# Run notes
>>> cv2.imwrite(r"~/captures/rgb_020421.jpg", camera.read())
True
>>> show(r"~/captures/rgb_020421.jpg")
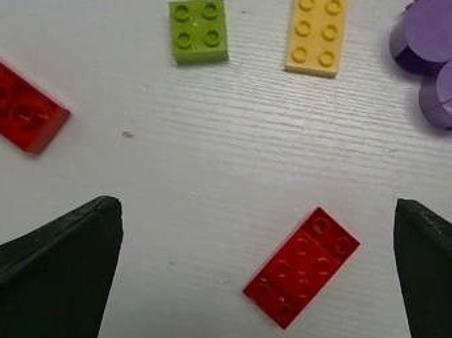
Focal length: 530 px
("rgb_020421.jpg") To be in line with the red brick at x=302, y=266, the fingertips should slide 20 mm right.
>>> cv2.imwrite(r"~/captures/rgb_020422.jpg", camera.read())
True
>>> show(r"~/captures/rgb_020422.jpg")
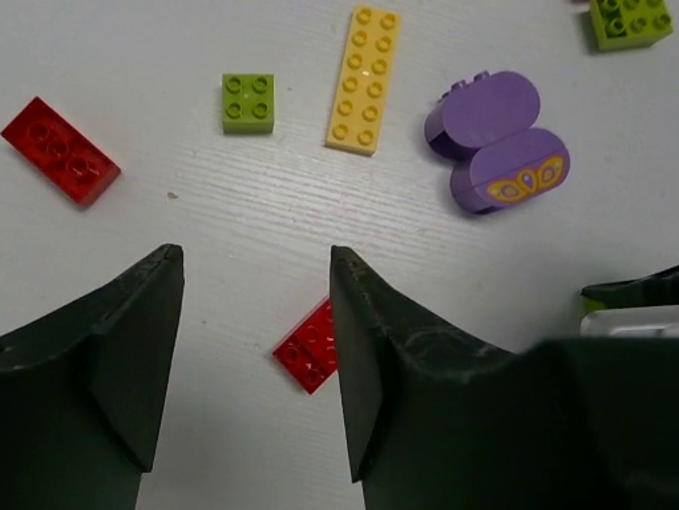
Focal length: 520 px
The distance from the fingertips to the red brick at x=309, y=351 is 164 mm.
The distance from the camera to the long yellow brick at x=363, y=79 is 334 mm.
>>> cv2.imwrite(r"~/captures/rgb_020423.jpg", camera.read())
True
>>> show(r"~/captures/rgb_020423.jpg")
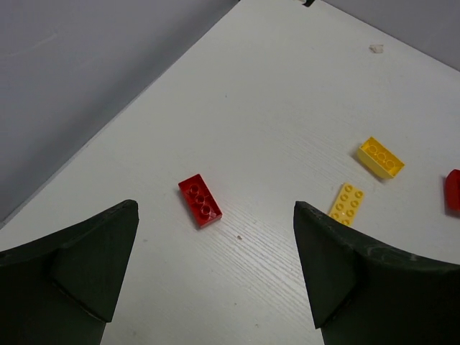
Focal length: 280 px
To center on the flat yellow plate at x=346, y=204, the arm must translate right.
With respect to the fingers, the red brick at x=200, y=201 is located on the left.
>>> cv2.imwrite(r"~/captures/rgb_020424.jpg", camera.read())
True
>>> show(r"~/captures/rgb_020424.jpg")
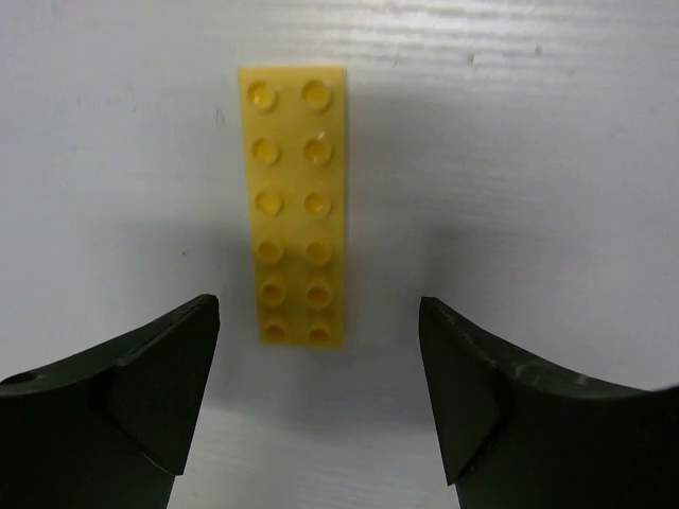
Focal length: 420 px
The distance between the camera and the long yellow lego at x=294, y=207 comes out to 136 mm.
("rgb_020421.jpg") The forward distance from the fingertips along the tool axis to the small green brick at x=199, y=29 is 160 mm.
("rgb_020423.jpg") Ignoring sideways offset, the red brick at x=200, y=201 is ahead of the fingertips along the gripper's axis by 125 mm.
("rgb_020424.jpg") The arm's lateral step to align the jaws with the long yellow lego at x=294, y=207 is 7 mm left.
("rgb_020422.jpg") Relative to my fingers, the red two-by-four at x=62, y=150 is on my left.
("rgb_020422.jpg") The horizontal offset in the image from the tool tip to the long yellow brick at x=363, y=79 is 62 mm right.
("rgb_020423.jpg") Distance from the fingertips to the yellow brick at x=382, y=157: 358 mm.
